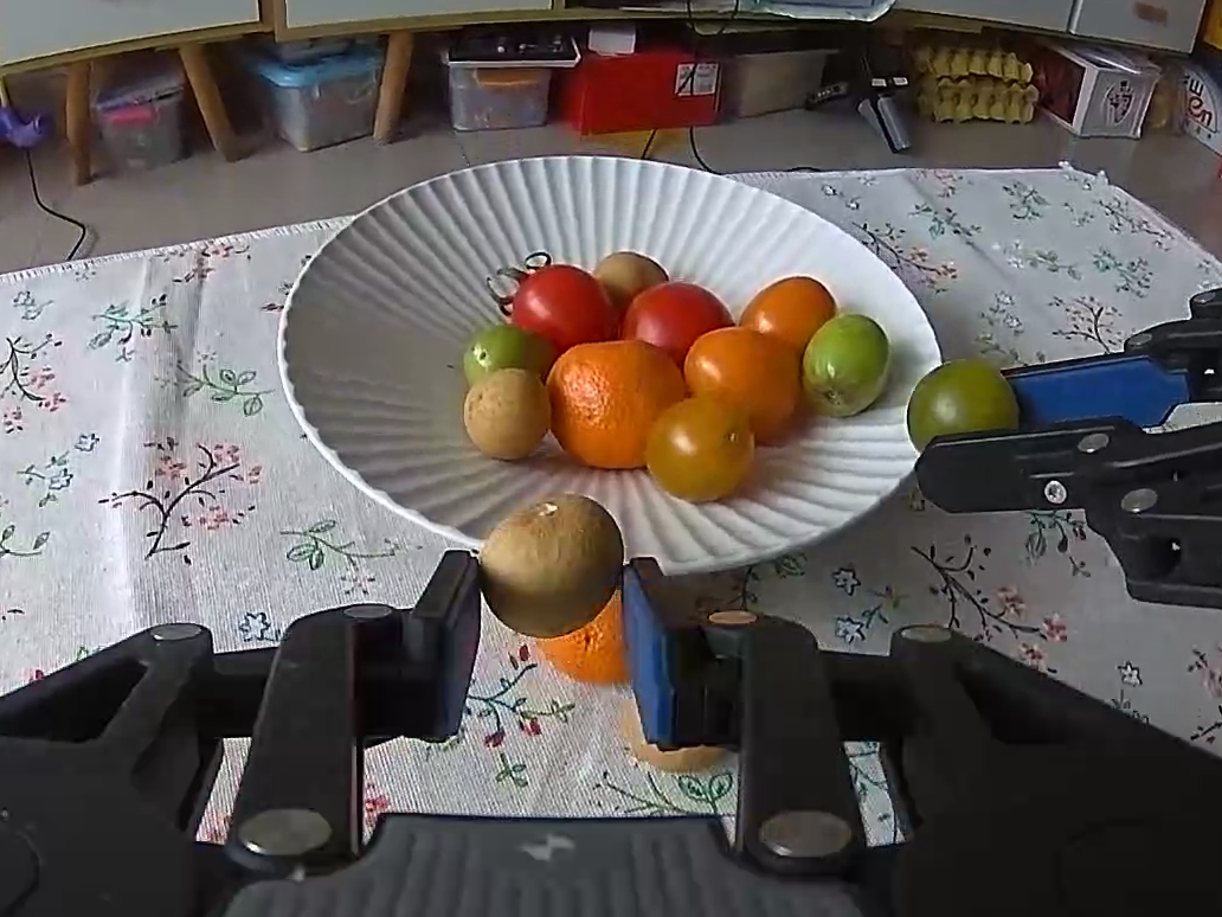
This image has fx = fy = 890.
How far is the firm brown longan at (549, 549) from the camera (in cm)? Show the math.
Actual span ≈ 2.4 cm
Opposite edges: (537, 500), (571, 634)
Apparent span = √((571 - 537)² + (634 - 500)²) = 138 px
Distance from the camera = focal length × actual span / apparent span = 890 × 2.4 / 138 = 15.5 cm
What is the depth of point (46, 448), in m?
0.274
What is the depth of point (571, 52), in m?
1.181
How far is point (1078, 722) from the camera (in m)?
0.071
